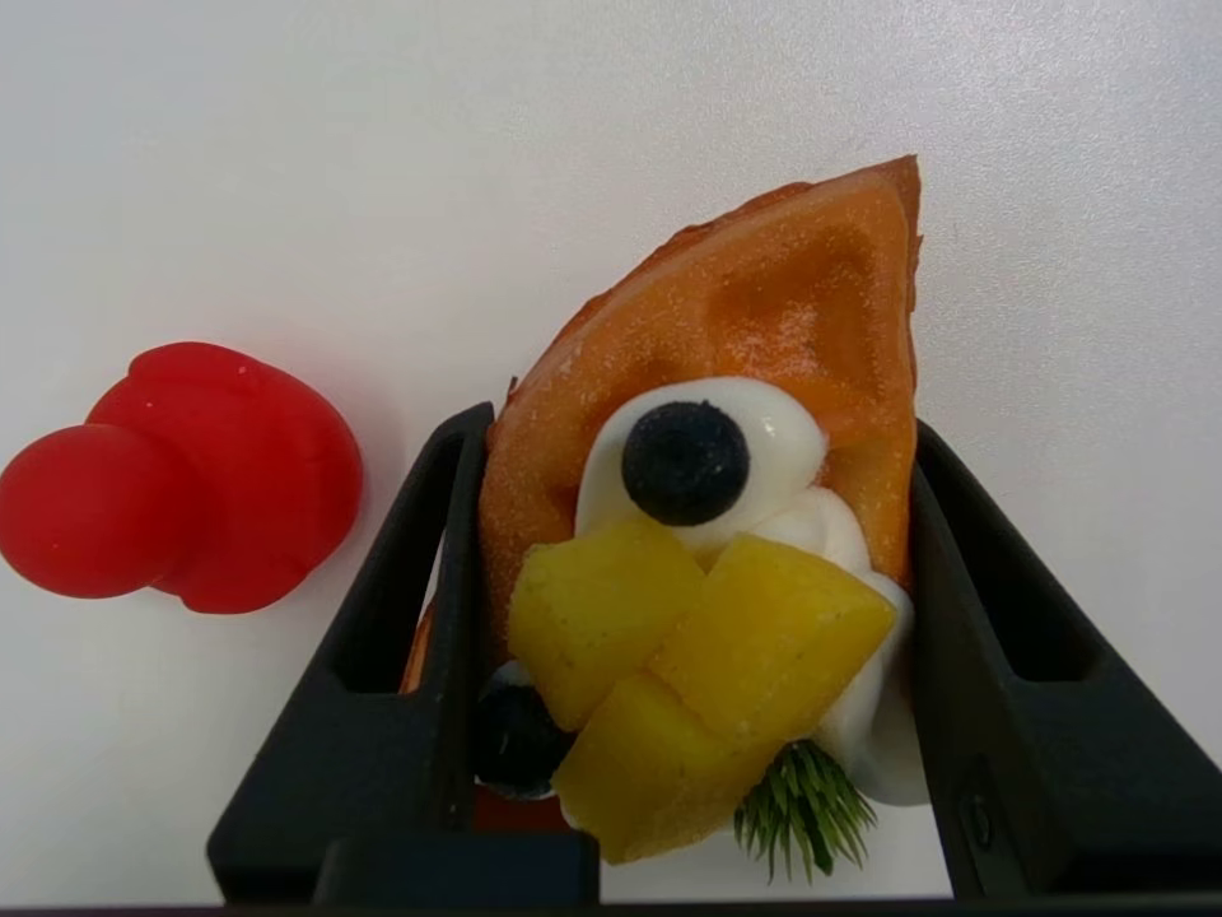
Give your best guess for how wide the red duck is. Use m.
0.046 m
